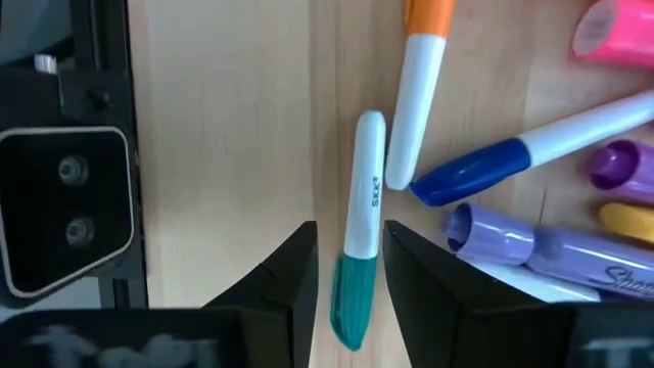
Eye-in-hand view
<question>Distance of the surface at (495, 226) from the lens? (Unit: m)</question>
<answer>0.112 m.</answer>
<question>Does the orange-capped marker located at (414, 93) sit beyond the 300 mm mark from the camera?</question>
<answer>No.</answer>
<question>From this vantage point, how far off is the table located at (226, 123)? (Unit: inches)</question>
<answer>4.7 in.</answer>
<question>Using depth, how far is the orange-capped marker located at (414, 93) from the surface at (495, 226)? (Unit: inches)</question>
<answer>2.1 in.</answer>
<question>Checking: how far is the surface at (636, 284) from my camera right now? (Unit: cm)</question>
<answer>11.2 cm.</answer>
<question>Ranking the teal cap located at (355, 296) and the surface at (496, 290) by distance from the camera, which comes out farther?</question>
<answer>The teal cap located at (355, 296).</answer>
